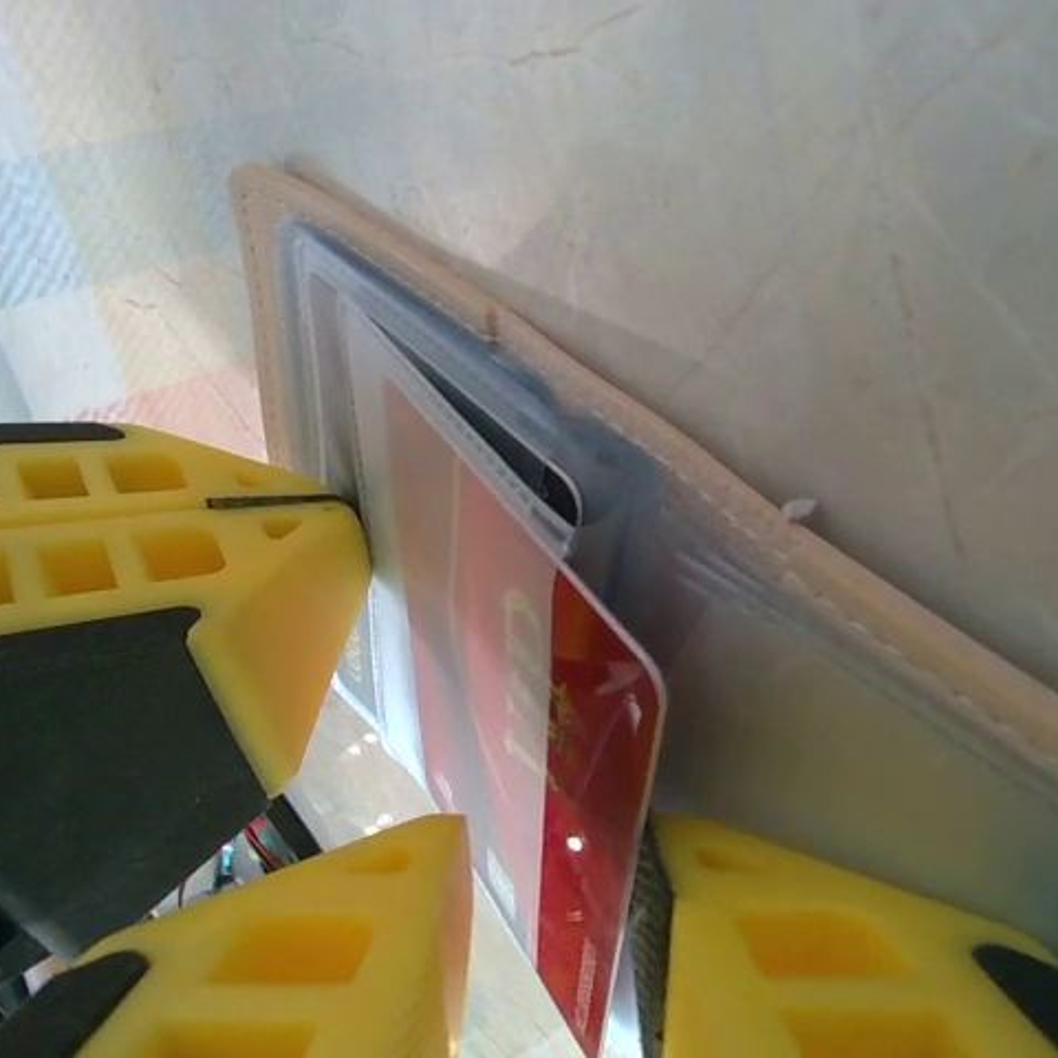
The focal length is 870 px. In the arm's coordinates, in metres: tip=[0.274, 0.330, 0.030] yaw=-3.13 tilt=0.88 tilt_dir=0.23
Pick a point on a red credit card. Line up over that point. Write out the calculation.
Red credit card: pixel (541, 699)
Where the gripper would land: (593, 826)
Error right in the image ≈ -0.011 m
Error up in the image ≈ 0.010 m
Image right, in the arm's axes = (cos(yaw), sin(yaw)) = (cos(-3.13), sin(-3.13)) = (-1.000, -0.012)
Image up, in the arm's axes = (-sin(yaw), cos(yaw)) = (0.012, -1.000)
Move = error right * image right + error up * image up = -0.011 * (-1.000, -0.012) + 0.010 * (0.012, -1.000) = (0.011, -0.010) m
New position = tip + move = (0.274, 0.330) + (0.011, -0.010) = (0.285, 0.320) m
Distance to move = sqrt(0.011^2 + (-0.010)^2) = 0.015 m
Lined up already (within 0.02 m)? 0.015 < 0.02, so yes
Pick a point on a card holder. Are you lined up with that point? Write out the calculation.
Card holder: pixel (840, 726)
Where the gripper would land: (593, 826)
Error right in the image ≈ 0.018 m
Error up in the image ≈ 0.022 m
Image right, in the arm's axes = (cos(yaw), sin(yaw)) = (cos(-3.13), sin(-3.13)) = (-1.000, -0.012)
Image up, in the arm's axes = (-sin(yaw), cos(yaw)) = (0.012, -1.000)
Move = error right * image right + error up * image up = 0.018 * (-1.000, -0.012) + 0.022 * (0.012, -1.000) = (-0.018, -0.022) m
New position = tip + move = (0.274, 0.330) + (-0.018, -0.022) = (0.256, 0.308) m
Distance to move = sqrt((-0.018)^2 + (-0.022)^2) = 0.028 m
Lined up (within 0.02 m)? 0.028 >= 0.02, so no
